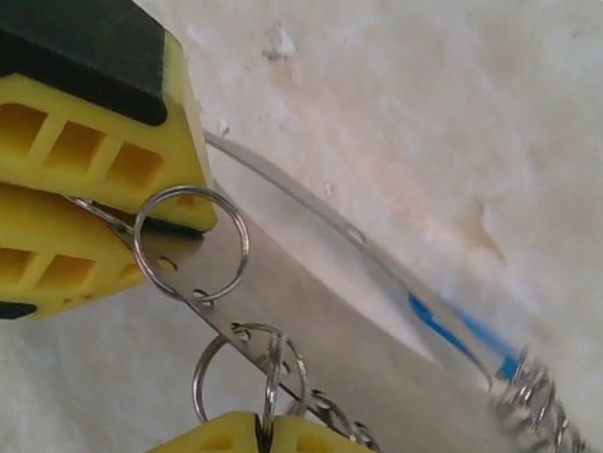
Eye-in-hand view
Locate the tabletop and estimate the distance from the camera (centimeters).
[387, 64], 22.5 centimetres
